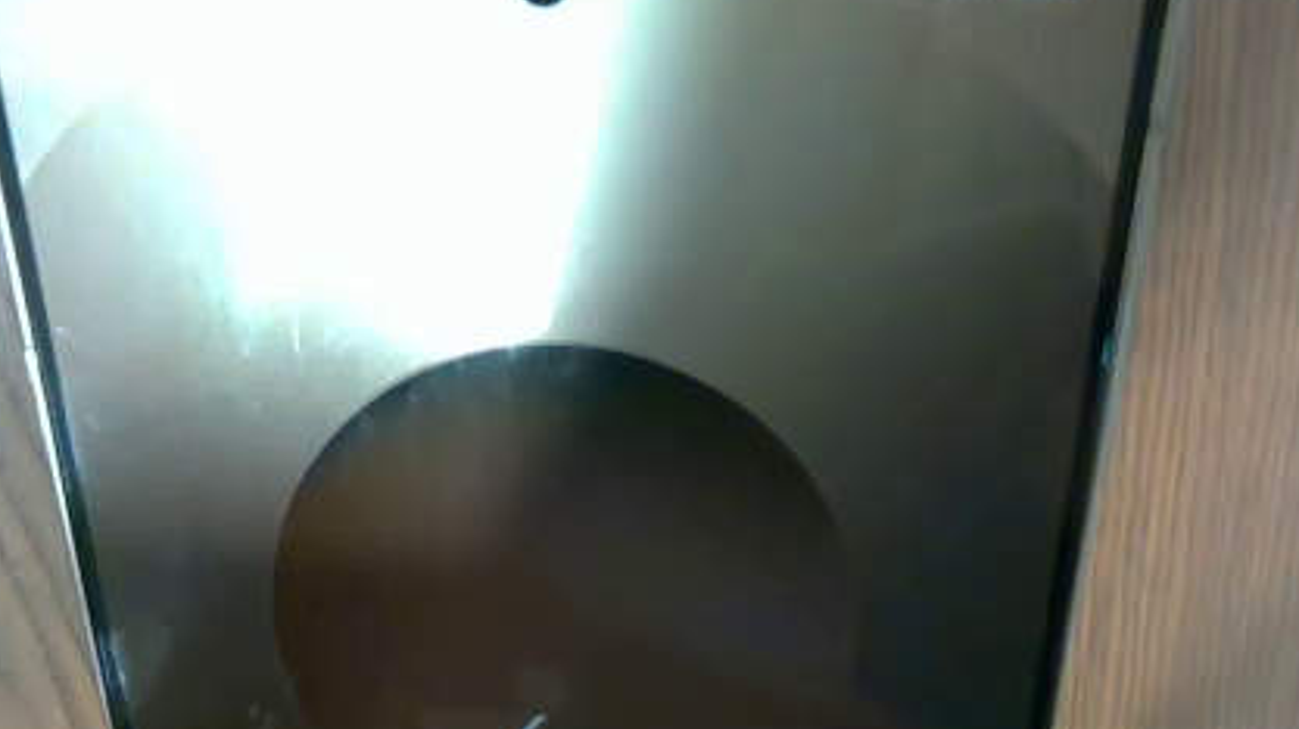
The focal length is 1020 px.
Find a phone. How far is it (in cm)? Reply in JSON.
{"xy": [574, 244], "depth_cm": 7.0}
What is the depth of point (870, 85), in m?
0.065
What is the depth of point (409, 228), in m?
0.069
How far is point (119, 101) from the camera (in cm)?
6.7
